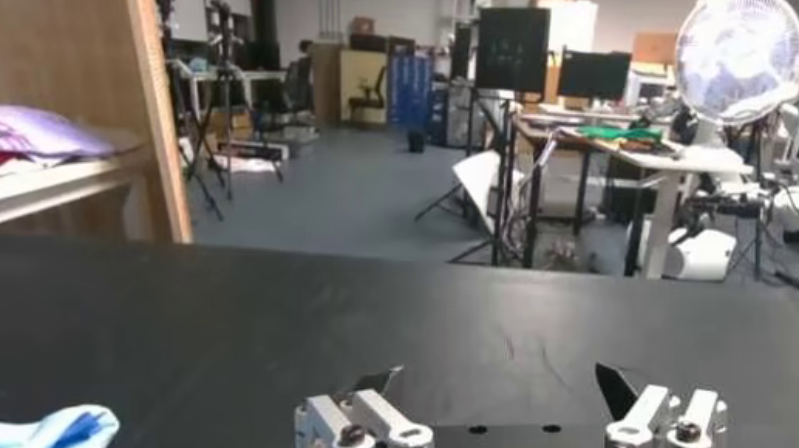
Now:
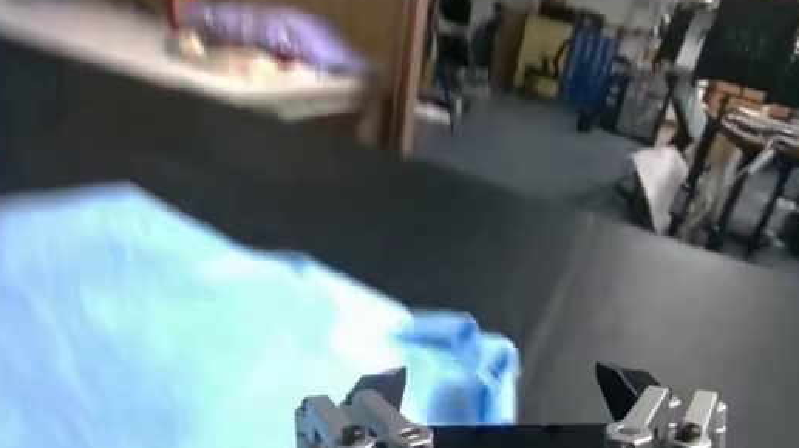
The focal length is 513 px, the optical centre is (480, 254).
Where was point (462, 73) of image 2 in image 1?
[284, 117]
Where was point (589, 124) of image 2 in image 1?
[421, 142]
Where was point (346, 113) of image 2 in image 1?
[107, 191]
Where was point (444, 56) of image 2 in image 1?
[258, 104]
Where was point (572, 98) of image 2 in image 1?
[402, 121]
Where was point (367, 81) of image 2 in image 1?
[116, 160]
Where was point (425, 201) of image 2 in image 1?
[118, 283]
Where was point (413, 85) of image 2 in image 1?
[167, 158]
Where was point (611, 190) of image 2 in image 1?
[446, 202]
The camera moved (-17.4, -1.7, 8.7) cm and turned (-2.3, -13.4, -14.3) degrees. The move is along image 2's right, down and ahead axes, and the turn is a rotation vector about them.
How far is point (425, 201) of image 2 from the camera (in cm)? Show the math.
Same point in image 1: (118, 283)
Lens distortion: small
Corrected for the turn = (118, 283) rotated by (2.3, 13.4, 14.3) degrees = (279, 194)
Shift in x = 279 - 425 = -146 px
Pixels from centre = 279 - 480 = -201 px
Depth = (focal length * move right - pixels from centre * move ahead) / shift = (513 * (-17.4) - (-201) * 8.7) / (-146) = (-8926.2 - (-1748.7)) / (-146) = -7177.5 / (-146) = 49.2 cm
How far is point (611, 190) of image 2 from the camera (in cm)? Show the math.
Same point in image 1: (446, 202)
Lens distortion: small
Corrected for the turn = (446, 202) rotated by (2.3, 13.4, 14.3) degrees = (583, 188)
Shift in x = 583 - 611 = -28 px
Pixels from centre = 583 - 480 = 103 px
Depth = (focal length * move right - pixels from centre * move ahead) / shift = (513 * (-17.4) - 103 * 8.7) / (-28) = (-8926.2 - 896.1) / (-28) = -9822.3 / (-28) = 350.8 cm
